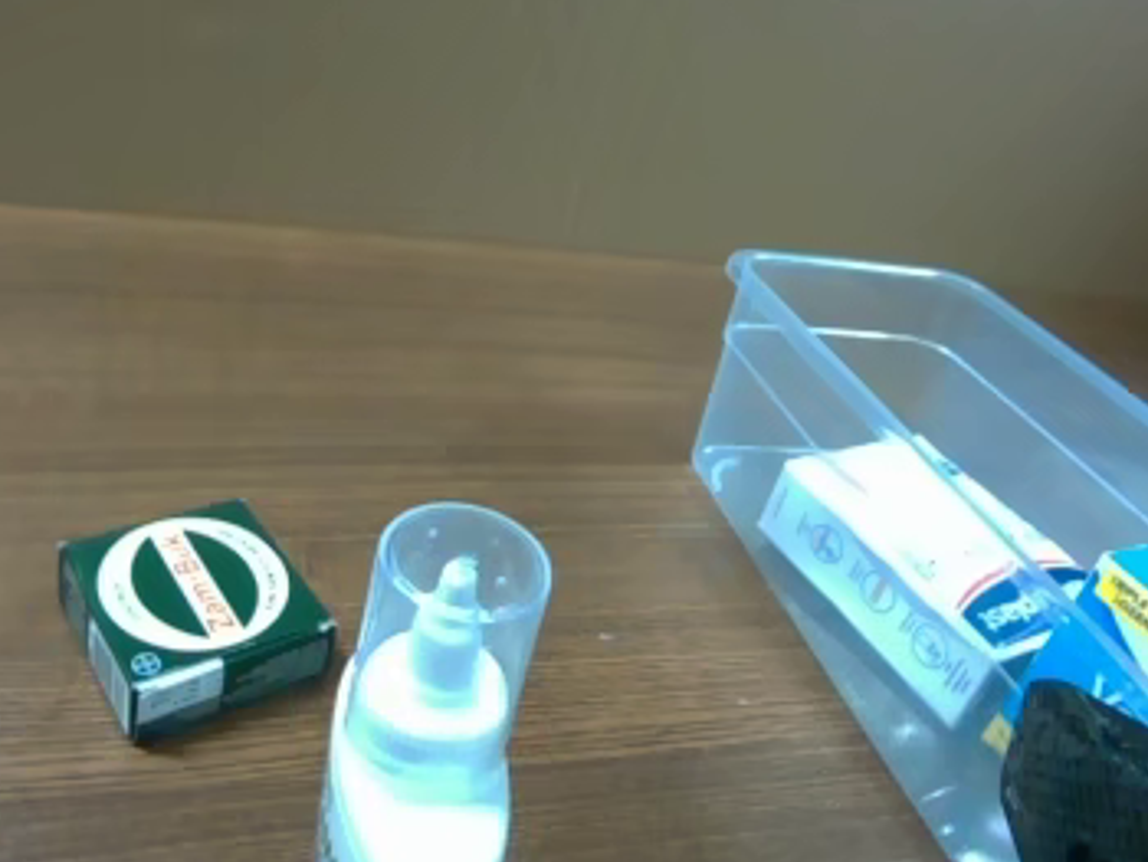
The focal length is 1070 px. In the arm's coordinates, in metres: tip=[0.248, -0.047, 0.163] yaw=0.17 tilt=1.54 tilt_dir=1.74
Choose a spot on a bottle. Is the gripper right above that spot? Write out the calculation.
Bottle: at (457, 594)
Going straight down, the gripper lands: below the image
Gap right in the image ≈ 0.003 m
Gap up in the image ≈ 0.069 m
Image right, in the arm's axes = (cos(yaw), sin(yaw)) = (cos(0.17), sin(0.17)) = (0.986, 0.169)
Image up, in the arm's axes = (-sin(yaw), cos(yaw)) = (-0.169, 0.986)
Move = gap right * image right + gap up * image up = 0.003 * (0.986, 0.169) + 0.069 * (-0.169, 0.986) = (-0.009, 0.069) m
New position = tip + move = (0.248, -0.047) + (-0.009, 0.069) = (0.239, 0.022) m
Distance to move = sqrt((-0.009)^2 + 0.069^2) = 0.070 m
Lined up (within 0.02 m)? 0.070 >= 0.02, so no
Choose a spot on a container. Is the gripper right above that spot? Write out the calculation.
Container: at (880, 352)
Going straight down, the gripper lands: below the image
Gap right in the image ≈ 0.202 m
Gap up in the image ≈ 0.364 m
Image right, in the arm's axes = (cos(yaw), sin(yaw)) = (cos(0.17), sin(0.17)) = (0.986, 0.169)
Image up, in the arm's axes = (-sin(yaw), cos(yaw)) = (-0.169, 0.986)
Move = gap right * image right + gap up * image up = 0.202 * (0.986, 0.169) + 0.364 * (-0.169, 0.986) = (0.138, 0.393) m
New position = tip + move = (0.248, -0.047) + (0.138, 0.393) = (0.386, 0.346) m
Distance to move = sqrt(0.138^2 + 0.393^2) = 0.417 m
Lined up (within 0.02 m)? 0.417 >= 0.02, so no
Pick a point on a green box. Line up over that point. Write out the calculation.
Green box: at (205, 627)
Going straight down, the gripper lands: below the image
Gap right in the image ≈ -0.055 m
Gap up in the image ≈ 0.166 m
Image right, in the arm's axes = (cos(yaw), sin(yaw)) = (cos(0.17), sin(0.17)) = (0.986, 0.169)
Image up, in the arm's axes = (-sin(yaw), cos(yaw)) = (-0.169, 0.986)
Move = gap right * image right + gap up * image up = -0.055 * (0.986, 0.169) + 0.166 * (-0.169, 0.986) = (-0.082, 0.154) m
New position = tip + move = (0.248, -0.047) + (-0.082, 0.154) = (0.166, 0.107) m
Distance to move = sqrt((-0.082)^2 + 0.154^2) = 0.174 m
Lined up to begin with (within 0.02 m)? 0.174 >= 0.02, so no
